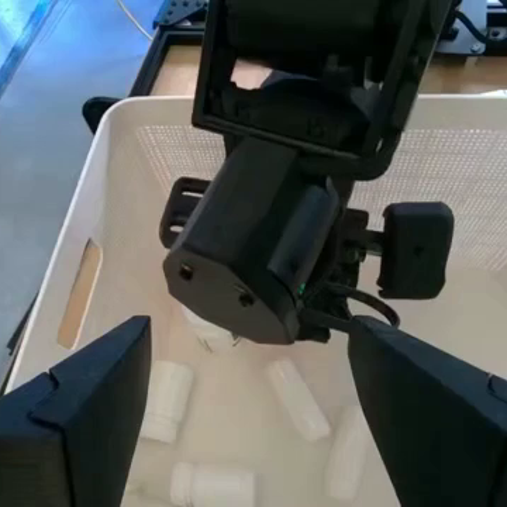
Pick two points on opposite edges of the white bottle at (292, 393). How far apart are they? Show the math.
Actual size ≈ 7.8 cm
Opposite edges: (274, 362), (320, 438)
Size in the image = √((320 − 274)² + (438 − 362)²) = 89 px
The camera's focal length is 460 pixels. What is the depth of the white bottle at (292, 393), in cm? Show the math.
Distance = focal length × actual size / size in the image = 460 × 7.8 / 89 = 40.3 cm
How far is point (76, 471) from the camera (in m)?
0.063
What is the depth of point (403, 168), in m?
0.359
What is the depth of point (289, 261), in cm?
19.7
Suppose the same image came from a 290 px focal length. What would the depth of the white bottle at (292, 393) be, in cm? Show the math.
Distance = focal length × actual size / size in the image = 290 × 7.8 / 89 = 25.4 cm
